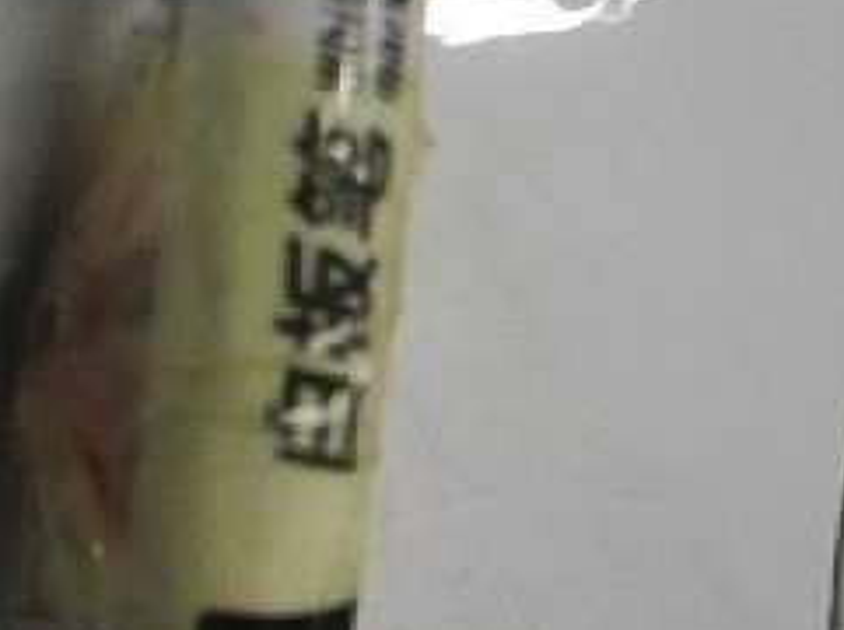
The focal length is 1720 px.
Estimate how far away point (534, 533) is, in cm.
14.3
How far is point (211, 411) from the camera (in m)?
0.097
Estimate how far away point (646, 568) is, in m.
0.150
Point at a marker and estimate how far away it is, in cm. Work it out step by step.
Position in the image: (292, 152)
Opposite edges: (152, 329), (385, 353)
Apparent size = √((385 - 152)² + (353 - 329)²) = 234 px
Physical size ≈ 1.4 cm
Depth = focal length · physical size / apparent size = 1720 · 1.4 / 234 = 10.3 cm
